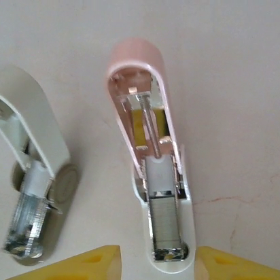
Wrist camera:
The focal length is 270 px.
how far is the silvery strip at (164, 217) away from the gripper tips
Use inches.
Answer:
1.6
